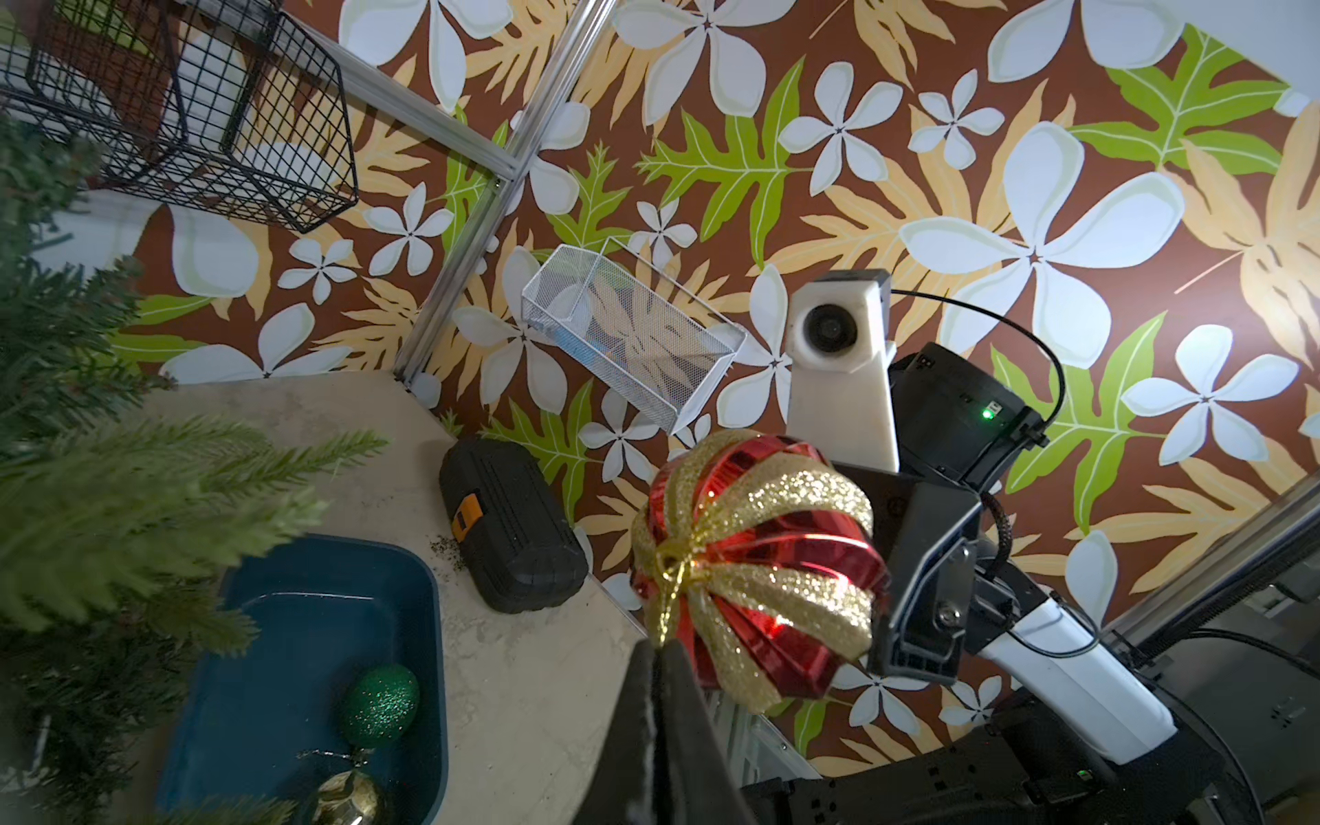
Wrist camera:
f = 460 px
Is the black case's width under 10 cm? Return a boolean. Answer: false
Of the green ornament seen at (378, 709) and the black case, which has the smaller depth? Answer: green ornament
Figure out the length of the black case. [cm] Answer: 25.0
